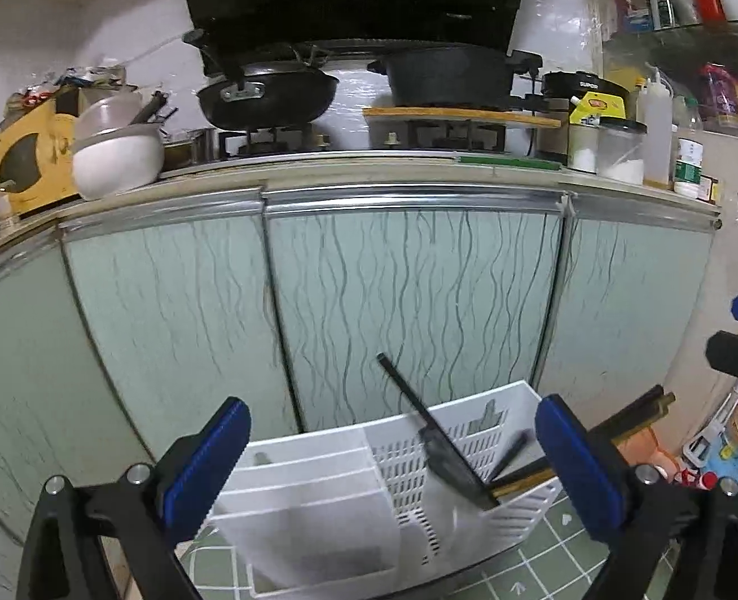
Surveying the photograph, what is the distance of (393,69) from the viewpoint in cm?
63.0

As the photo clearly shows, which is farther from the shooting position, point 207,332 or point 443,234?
point 207,332

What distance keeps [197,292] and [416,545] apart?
484mm

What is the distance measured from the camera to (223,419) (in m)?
0.095

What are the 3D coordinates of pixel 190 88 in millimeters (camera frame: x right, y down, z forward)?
(-575, -664, 843)

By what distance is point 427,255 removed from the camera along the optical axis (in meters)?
0.494

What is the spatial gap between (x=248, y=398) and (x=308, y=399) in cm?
11.8

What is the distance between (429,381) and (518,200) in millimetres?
337

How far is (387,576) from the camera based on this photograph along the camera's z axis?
18.7 centimetres

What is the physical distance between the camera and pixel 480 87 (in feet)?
1.873

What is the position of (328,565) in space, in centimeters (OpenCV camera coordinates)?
(-3.1, 18.0, 18.5)

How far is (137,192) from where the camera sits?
0.444 metres

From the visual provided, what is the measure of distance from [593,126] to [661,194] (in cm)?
18.4

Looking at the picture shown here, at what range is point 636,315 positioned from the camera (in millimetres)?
521

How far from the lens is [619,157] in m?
0.467

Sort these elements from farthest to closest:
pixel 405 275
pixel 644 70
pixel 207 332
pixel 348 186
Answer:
pixel 644 70
pixel 207 332
pixel 405 275
pixel 348 186

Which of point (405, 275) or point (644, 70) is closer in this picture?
point (405, 275)

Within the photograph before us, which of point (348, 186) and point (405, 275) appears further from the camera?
point (405, 275)

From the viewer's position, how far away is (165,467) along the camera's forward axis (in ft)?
0.231

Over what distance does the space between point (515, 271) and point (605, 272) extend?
17.1cm

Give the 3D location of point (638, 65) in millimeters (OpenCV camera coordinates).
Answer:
(773, -703, 603)

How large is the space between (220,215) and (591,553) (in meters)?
0.640

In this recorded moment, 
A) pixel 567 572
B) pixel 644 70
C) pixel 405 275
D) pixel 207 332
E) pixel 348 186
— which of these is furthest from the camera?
pixel 644 70
